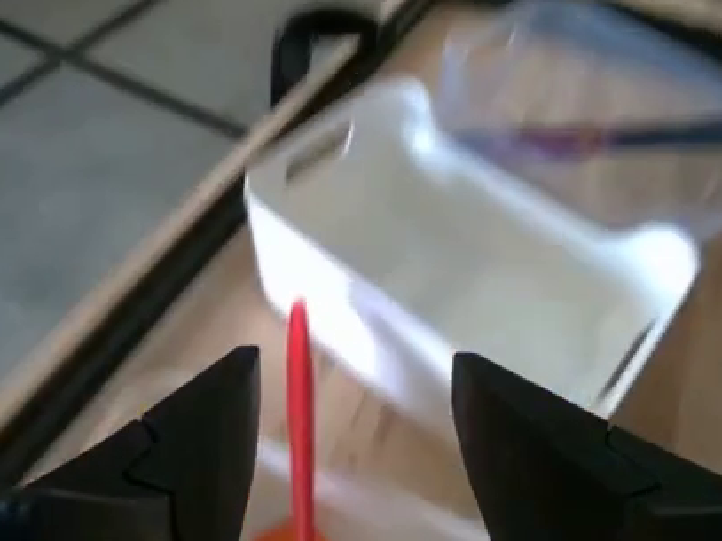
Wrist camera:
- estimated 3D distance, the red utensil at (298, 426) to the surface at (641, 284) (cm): 20
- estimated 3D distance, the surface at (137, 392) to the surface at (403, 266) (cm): 17
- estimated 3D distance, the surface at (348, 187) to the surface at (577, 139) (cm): 16
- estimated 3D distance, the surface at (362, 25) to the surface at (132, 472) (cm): 47
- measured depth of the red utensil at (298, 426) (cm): 22
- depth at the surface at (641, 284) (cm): 31
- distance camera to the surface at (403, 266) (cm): 36
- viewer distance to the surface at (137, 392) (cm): 29
